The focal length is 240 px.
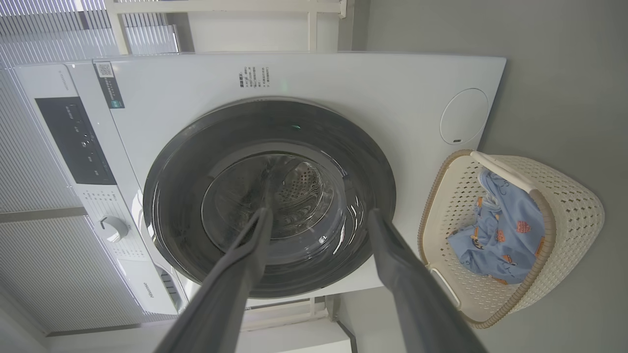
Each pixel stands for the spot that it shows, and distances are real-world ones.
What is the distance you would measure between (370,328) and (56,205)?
216.3cm

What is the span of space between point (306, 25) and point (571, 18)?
1117 millimetres

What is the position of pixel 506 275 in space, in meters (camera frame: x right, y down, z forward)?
(0.370, 0.156, 0.448)

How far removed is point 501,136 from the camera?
486 mm

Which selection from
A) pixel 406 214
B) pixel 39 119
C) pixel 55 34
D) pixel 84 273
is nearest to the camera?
pixel 39 119

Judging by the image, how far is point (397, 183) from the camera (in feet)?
1.73

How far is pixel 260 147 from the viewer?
407 mm

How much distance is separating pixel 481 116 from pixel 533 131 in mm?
94

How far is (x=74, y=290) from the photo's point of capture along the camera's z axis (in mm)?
1896

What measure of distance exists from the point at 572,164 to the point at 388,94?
1.030 ft

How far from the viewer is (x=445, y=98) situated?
0.45 meters

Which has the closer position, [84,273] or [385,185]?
[385,185]

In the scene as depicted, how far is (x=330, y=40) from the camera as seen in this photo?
1.24 m

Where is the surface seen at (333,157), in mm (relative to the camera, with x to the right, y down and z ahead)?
(38, -67, 437)

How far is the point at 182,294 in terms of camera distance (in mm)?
602

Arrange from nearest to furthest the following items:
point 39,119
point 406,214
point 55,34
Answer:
point 39,119
point 406,214
point 55,34

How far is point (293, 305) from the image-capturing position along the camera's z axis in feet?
7.10

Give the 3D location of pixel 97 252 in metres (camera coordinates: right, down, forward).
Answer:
(-1.592, 0.432, 1.756)

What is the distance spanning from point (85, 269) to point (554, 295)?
2.62 metres

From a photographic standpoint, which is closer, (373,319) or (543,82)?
(543,82)

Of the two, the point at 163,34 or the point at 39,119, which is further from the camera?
the point at 163,34

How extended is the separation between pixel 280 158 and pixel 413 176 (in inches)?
11.35

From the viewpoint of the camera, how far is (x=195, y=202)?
44.6 cm
